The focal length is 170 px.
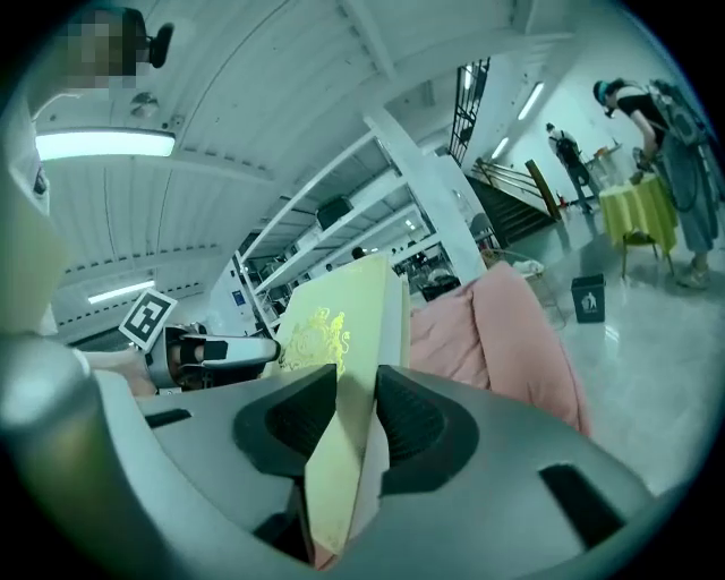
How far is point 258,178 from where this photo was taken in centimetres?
174.3

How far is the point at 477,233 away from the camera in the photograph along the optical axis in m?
2.347

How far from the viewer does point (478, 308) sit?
1.227 feet

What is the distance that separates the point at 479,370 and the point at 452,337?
10.9 cm

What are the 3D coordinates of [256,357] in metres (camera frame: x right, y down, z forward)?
(-0.095, 0.065, 0.135)

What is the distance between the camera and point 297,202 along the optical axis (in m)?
1.326

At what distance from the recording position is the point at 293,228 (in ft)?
5.829

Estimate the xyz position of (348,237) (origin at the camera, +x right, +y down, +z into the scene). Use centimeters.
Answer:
(-13.5, -48.8, 168.1)

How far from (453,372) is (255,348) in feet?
1.419

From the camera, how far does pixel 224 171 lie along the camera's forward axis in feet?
4.402

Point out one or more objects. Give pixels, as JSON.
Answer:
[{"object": "book", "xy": [339, 324]}]

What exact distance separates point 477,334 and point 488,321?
50mm

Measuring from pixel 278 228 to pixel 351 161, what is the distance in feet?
3.116

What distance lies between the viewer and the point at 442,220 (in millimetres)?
1213

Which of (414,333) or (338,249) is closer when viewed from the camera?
(414,333)

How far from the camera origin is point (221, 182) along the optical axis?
1.612m

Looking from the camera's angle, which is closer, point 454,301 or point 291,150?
point 454,301

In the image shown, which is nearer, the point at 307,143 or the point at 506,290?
the point at 506,290
